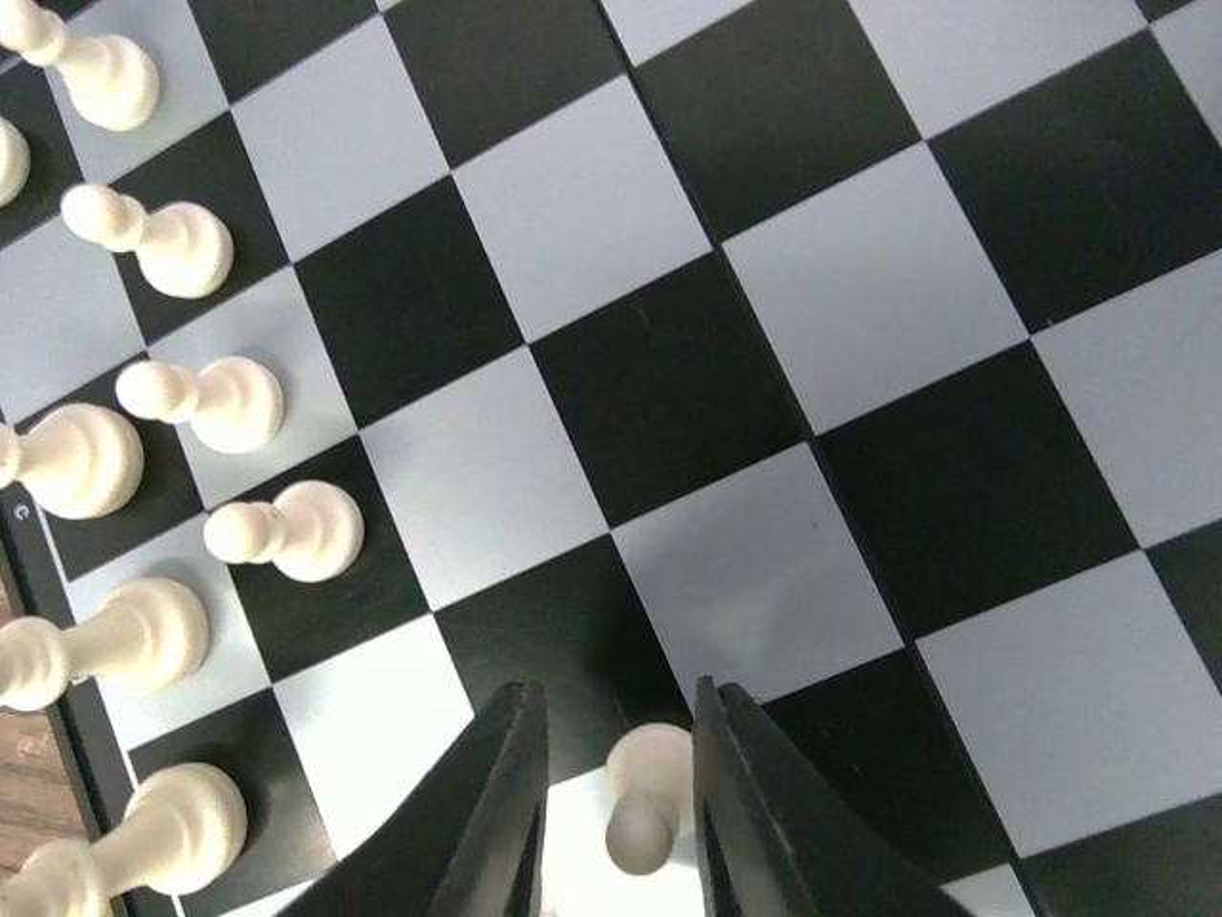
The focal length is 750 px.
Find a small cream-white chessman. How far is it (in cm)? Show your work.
Pixel: (79, 463)
Edges: (72, 404), (72, 518)
Span in pixels = 518 - 404 = 114 px
True span ≈ 1.9 cm
Distance from the camera = focal length · true span / span in pixels = 750 · 1.9 / 114 = 12.5 cm
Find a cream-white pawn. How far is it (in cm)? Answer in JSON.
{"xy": [180, 243], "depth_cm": 12.0}
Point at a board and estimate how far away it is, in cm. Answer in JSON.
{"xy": [760, 344], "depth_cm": 10.9}
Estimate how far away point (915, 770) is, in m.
0.102
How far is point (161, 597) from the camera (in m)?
0.120
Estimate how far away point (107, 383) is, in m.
0.132
